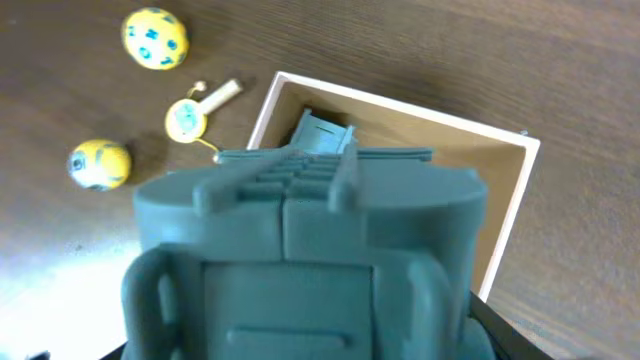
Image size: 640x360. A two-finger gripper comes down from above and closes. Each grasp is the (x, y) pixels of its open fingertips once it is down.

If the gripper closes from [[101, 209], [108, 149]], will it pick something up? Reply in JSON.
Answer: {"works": false, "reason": "finger_hits_object"}

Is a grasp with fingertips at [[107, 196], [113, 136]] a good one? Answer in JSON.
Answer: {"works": true}

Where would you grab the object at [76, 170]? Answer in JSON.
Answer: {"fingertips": [[106, 195], [109, 137]]}

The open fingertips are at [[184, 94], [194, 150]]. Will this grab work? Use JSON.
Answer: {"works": true}

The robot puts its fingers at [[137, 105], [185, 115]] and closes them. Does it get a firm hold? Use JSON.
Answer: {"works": false, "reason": "finger_hits_object"}

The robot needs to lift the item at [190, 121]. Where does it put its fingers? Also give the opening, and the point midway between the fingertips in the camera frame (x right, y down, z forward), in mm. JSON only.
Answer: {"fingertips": [[191, 151], [219, 84]], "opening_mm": 86, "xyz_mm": [-131, -72, 381]}

